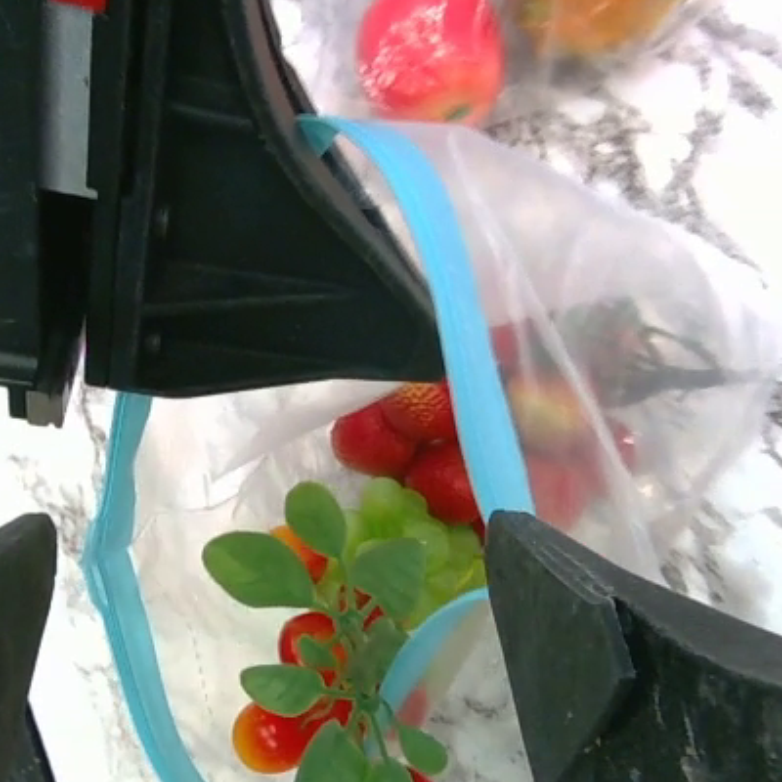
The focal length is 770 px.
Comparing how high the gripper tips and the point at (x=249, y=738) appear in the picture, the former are higher.
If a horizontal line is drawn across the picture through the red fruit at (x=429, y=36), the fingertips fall below it.
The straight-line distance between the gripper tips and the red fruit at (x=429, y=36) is 31.9 cm.
